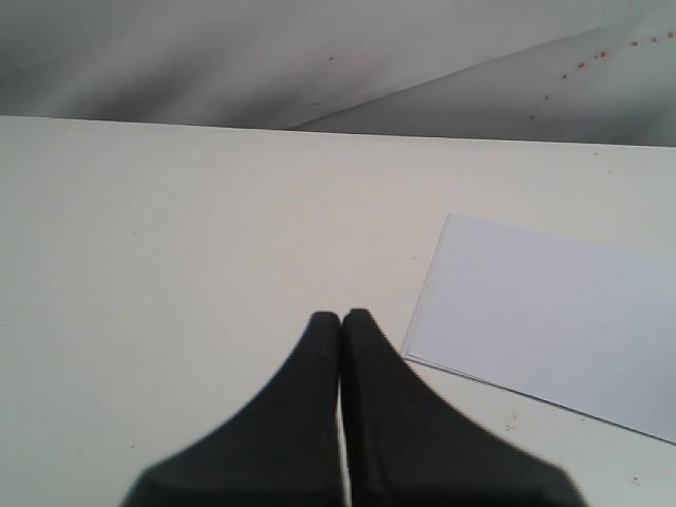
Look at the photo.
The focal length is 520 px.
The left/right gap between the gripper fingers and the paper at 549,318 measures 17.0 centimetres to the right.
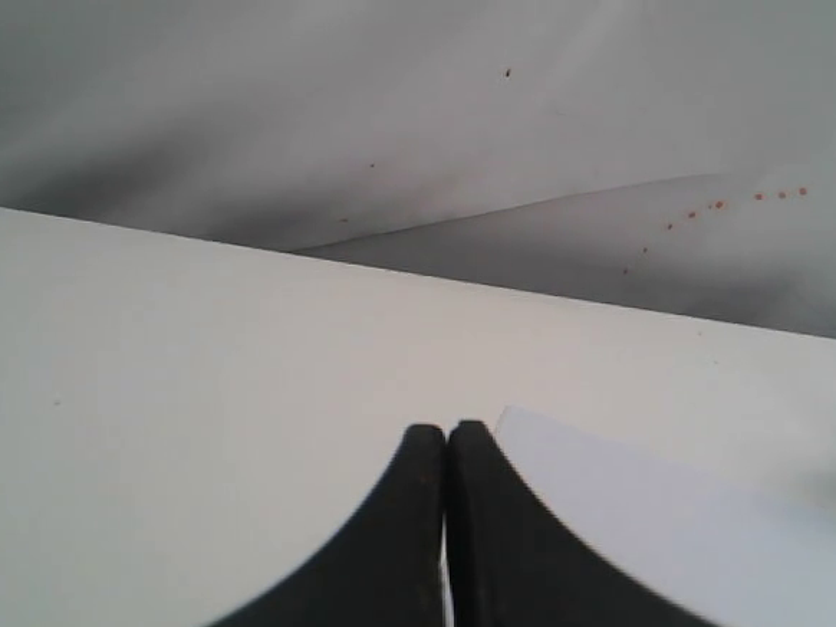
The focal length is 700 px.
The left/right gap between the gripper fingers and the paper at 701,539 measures 17.2 centimetres to the right.
